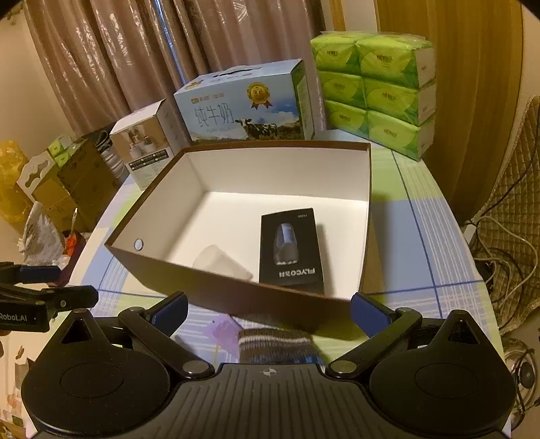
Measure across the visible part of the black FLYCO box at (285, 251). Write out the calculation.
Physical size ≈ 7.8 cm
Edge pixels: (260, 251), (319, 251)
Size in pixels = 319 - 260 = 59 px
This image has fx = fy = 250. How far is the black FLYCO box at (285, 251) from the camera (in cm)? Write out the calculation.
Depth = focal length * physical size / size in pixels = 250 * 7.8 / 59 = 33.1 cm
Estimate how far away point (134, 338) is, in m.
0.070
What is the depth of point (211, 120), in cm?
50.9
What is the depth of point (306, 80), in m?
0.466
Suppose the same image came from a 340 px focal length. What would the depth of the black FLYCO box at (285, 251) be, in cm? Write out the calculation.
Depth = focal length * physical size / size in pixels = 340 * 7.8 / 59 = 44.9 cm
